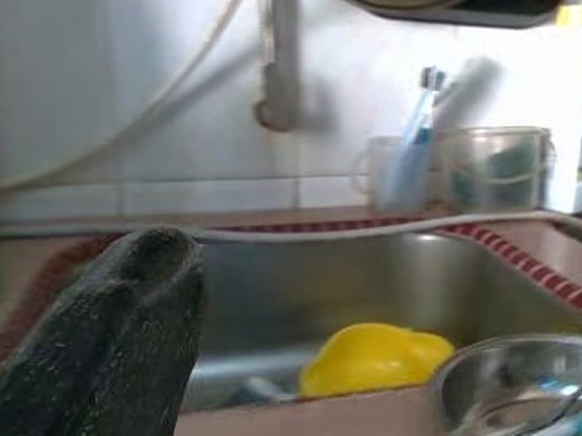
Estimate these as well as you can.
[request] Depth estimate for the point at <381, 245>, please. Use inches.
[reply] 26.4 in
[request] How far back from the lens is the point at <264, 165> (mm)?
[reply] 730 mm
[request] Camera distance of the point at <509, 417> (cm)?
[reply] 30.6 cm
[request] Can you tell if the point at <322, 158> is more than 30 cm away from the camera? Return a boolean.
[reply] true
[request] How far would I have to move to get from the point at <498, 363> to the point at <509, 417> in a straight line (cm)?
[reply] 3.7 cm
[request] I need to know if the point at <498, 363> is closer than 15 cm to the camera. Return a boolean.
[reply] false
